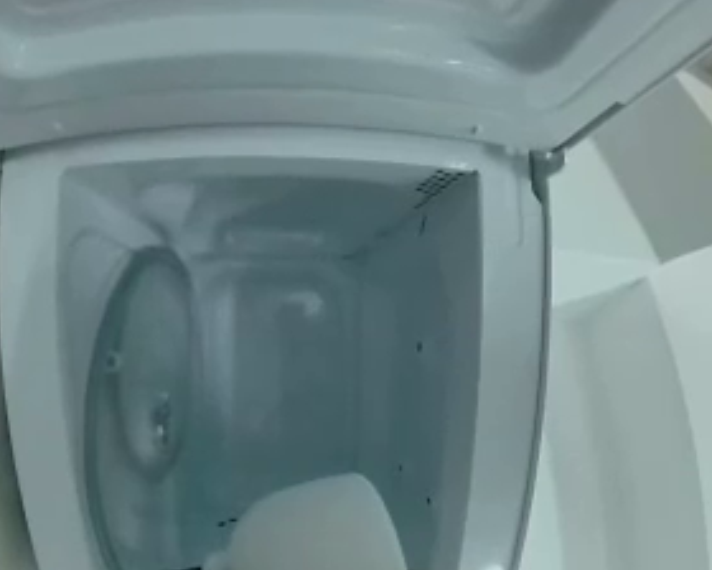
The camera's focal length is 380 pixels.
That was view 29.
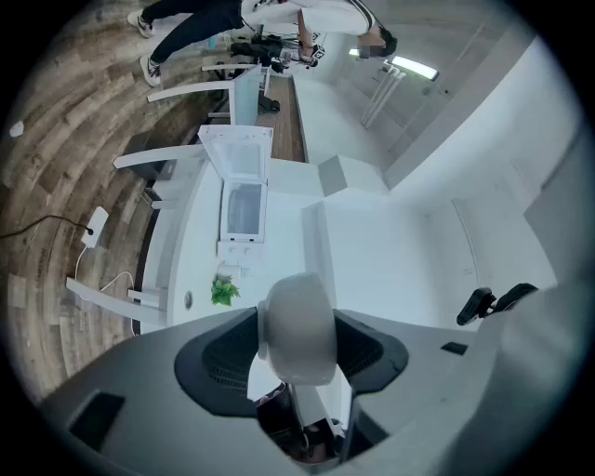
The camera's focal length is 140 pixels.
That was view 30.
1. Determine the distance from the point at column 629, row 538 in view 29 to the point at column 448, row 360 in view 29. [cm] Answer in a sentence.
The 3D distance between the point at column 629, row 538 in view 29 and the point at column 448, row 360 in view 29 comes to 61.9 cm.
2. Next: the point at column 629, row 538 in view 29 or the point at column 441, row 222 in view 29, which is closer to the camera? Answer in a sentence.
Between the point at column 629, row 538 in view 29 and the point at column 441, row 222 in view 29, the one closer to the camera is the point at column 441, row 222 in view 29.
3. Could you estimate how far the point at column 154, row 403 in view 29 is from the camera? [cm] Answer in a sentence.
The distance from the camera to the point at column 154, row 403 in view 29 comes out to 22.8 cm.
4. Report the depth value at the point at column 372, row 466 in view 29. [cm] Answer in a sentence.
The point at column 372, row 466 in view 29 has a depth from the camera of 35.6 cm.
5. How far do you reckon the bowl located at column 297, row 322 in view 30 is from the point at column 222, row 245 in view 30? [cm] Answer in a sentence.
The vector from the bowl located at column 297, row 322 in view 30 to the point at column 222, row 245 in view 30 has a length of 68.1 cm.
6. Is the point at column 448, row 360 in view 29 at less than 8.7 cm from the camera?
No
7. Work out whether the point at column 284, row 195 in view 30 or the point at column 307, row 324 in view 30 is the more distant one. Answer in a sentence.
Of the point at column 284, row 195 in view 30 and the point at column 307, row 324 in view 30, the one with the larger depth is the point at column 284, row 195 in view 30.
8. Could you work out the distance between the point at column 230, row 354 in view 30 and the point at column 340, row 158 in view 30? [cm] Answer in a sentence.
The point at column 230, row 354 in view 30 and the point at column 340, row 158 in view 30 are 134.5 cm apart.
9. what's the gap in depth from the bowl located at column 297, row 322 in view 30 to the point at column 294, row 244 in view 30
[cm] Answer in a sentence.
The point at column 294, row 244 in view 30 sits deeper in the scene than the bowl located at column 297, row 322 in view 30, by 97.4 cm.
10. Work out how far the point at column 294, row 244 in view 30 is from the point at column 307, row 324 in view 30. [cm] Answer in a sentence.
Between the point at column 294, row 244 in view 30 and the point at column 307, row 324 in view 30, the distance is 97.4 cm.
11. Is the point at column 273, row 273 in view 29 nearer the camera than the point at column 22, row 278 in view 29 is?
No
